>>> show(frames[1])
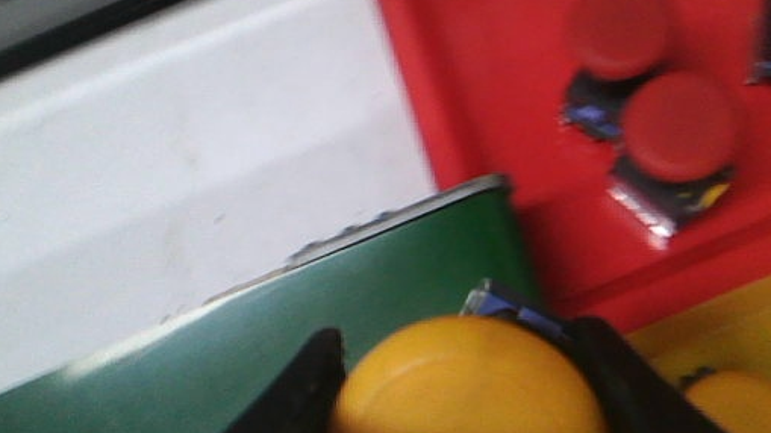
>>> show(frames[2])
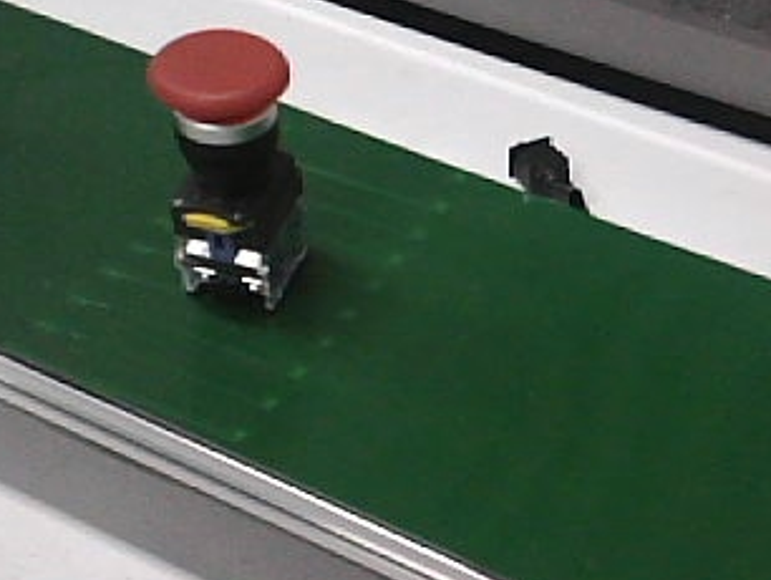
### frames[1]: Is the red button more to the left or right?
right

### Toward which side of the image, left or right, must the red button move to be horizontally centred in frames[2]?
right

